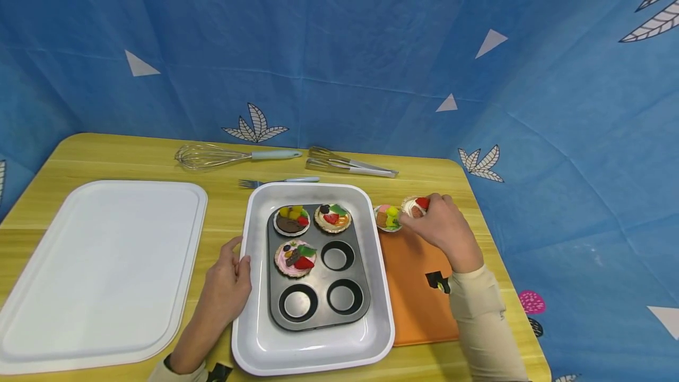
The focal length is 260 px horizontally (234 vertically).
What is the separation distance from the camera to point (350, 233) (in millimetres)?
541

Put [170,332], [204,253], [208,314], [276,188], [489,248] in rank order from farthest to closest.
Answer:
[489,248] > [276,188] > [204,253] > [170,332] > [208,314]

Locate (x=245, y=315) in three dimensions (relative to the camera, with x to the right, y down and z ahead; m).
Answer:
(-0.152, 0.230, 0.427)

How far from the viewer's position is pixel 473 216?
0.67m

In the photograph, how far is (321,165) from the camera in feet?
2.13

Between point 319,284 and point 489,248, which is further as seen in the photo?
point 489,248

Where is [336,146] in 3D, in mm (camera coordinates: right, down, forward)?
(-3, -132, 696)

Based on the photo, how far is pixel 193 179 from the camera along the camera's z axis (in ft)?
1.91

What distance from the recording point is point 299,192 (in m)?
0.58

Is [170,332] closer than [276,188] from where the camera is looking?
Yes

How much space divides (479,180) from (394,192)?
0.28 metres

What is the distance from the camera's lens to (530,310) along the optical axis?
62.6 cm

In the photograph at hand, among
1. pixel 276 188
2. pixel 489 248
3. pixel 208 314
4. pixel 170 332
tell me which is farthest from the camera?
pixel 489 248

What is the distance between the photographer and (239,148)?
643 mm

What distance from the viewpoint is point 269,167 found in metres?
0.64

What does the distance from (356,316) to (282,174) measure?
1.251 ft

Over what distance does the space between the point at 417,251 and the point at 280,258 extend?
30.7cm

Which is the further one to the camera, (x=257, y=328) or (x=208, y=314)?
(x=257, y=328)

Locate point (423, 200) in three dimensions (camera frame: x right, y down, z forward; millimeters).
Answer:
(159, 21, 477)

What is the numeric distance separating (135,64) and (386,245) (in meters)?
0.63

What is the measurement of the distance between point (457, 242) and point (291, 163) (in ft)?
1.43

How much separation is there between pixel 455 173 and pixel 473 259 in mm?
419

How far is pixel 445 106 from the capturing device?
0.59 m
